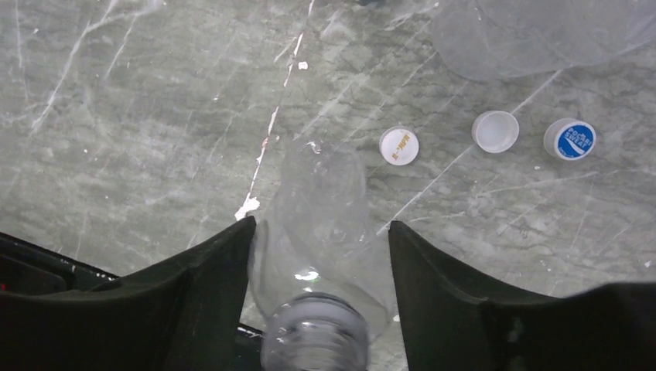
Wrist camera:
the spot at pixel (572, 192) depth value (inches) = 11
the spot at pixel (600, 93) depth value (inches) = 10
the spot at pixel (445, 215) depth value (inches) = 11
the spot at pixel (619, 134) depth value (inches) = 10
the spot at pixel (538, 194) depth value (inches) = 11
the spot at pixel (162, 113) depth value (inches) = 11
